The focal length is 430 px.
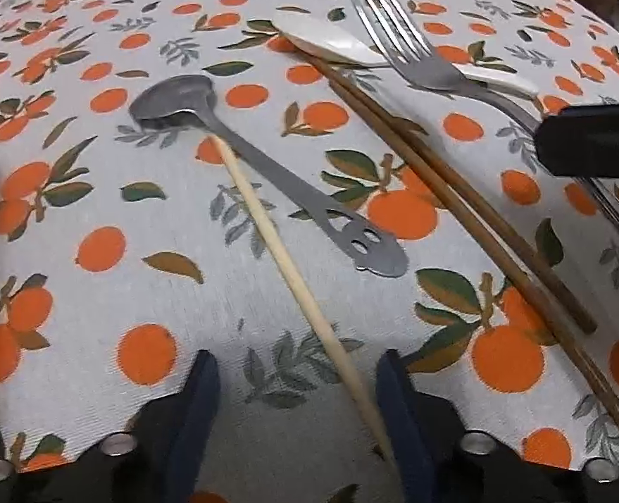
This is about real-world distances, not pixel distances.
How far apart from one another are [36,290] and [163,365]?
0.209 feet

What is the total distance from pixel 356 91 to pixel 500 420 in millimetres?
161

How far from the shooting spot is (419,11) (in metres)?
0.278

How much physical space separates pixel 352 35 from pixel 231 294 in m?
0.192

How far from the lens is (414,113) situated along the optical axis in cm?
20.3

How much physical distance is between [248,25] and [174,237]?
0.572 ft

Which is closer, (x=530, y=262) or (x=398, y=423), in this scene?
(x=398, y=423)

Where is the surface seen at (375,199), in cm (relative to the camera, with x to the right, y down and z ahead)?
(2.6, -2.1, 17.0)

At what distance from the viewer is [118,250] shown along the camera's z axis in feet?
0.505

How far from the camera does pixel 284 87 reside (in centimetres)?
21.3

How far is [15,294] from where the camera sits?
0.141 metres

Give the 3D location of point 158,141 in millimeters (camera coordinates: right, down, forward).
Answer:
(-70, -51, 189)

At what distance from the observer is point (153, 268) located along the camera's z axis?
15.0cm

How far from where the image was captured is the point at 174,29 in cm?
25.7

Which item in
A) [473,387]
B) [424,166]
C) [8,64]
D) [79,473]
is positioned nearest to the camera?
[79,473]

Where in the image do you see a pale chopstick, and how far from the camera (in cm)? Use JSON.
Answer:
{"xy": [294, 281], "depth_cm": 14.8}

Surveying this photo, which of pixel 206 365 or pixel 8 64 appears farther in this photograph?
pixel 8 64

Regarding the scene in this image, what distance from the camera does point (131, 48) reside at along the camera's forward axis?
244 mm
